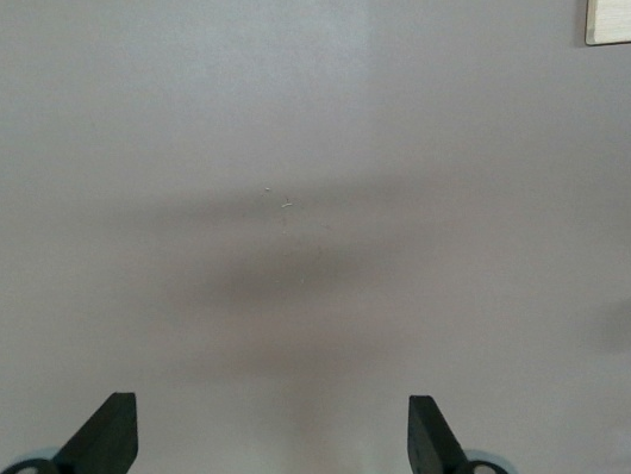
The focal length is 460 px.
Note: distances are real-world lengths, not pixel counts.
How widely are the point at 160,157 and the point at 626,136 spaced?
56.1 cm

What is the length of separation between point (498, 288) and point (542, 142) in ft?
0.634

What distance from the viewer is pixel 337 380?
2.085 ft

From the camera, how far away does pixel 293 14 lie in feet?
1.619

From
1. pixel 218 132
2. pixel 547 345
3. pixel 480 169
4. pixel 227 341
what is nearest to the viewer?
pixel 218 132

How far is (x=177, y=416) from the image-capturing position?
0.633m

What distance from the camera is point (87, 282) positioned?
0.565m

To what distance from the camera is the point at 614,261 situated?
61.5 centimetres

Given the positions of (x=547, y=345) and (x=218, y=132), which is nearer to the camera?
(x=218, y=132)

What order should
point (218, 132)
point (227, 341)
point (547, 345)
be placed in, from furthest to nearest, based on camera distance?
point (547, 345) → point (227, 341) → point (218, 132)

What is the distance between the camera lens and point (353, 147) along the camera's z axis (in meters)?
0.542

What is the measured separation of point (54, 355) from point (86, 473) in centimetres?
56.0

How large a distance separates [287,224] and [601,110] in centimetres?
40.0

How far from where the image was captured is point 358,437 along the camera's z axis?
66.7cm

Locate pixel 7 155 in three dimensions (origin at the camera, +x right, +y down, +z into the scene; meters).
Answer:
(-0.351, -0.093, 0.511)

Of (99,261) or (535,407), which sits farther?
(535,407)

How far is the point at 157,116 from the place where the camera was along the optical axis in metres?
0.513

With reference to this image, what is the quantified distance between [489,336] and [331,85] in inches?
15.53

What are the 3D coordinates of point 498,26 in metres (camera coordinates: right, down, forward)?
(0.204, -0.235, 0.515)

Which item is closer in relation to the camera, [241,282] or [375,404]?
[241,282]

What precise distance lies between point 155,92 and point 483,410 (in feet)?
2.004

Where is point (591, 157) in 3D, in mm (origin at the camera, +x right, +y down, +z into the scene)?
(338, -98, 571)

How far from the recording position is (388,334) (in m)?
0.621
